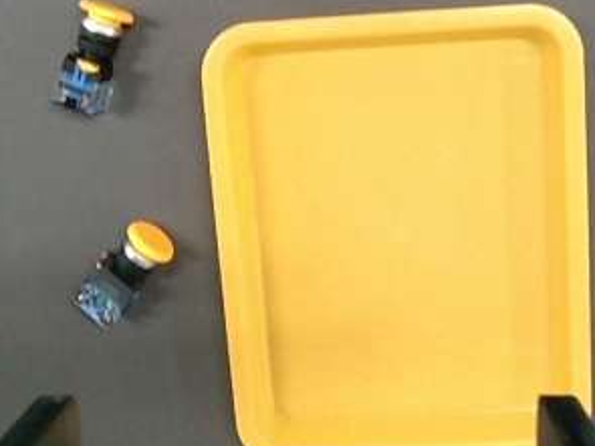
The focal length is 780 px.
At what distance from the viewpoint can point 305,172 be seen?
1.916ft

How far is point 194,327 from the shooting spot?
62.7cm

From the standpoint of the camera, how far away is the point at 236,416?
61.3 cm

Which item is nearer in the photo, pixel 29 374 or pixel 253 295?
pixel 253 295

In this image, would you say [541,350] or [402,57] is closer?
[402,57]

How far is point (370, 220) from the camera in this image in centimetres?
58.8

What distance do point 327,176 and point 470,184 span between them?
106mm

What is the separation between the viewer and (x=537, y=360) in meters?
0.600

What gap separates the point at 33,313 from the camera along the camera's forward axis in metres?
0.639

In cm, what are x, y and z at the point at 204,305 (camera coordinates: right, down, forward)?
(-7.1, 6.3, 62.1)

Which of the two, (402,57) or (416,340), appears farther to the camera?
(416,340)

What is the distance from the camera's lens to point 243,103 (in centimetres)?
57.3

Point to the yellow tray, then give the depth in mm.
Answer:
(394, 235), 588 mm

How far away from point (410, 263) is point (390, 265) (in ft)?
0.050

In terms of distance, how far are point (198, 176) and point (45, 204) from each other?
12.3 cm

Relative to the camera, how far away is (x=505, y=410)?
612 mm

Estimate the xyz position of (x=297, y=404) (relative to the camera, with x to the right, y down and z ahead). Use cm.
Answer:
(0.1, 14.1, 63.1)

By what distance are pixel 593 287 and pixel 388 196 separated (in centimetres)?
17.0
